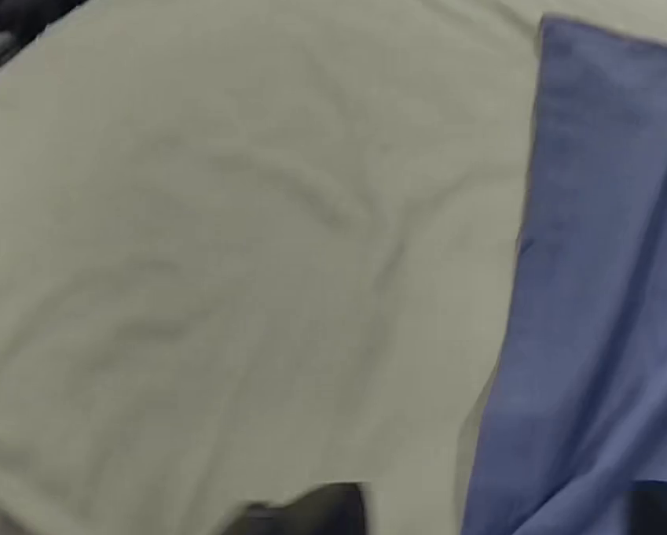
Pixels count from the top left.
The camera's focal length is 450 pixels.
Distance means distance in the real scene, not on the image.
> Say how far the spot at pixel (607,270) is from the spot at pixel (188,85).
34.5 cm.
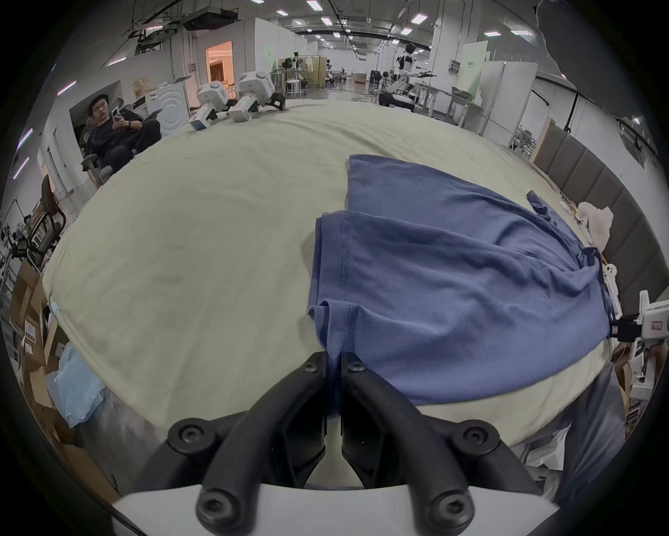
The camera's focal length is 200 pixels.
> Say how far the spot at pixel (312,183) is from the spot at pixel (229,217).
10.9 cm.
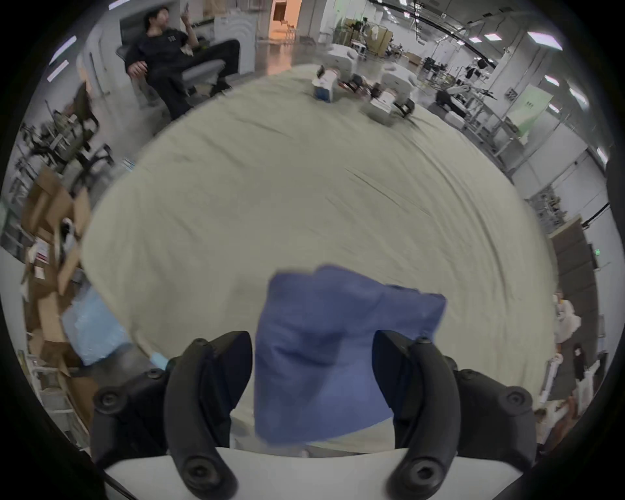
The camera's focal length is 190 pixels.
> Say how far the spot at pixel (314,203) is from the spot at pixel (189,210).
17.1 cm.
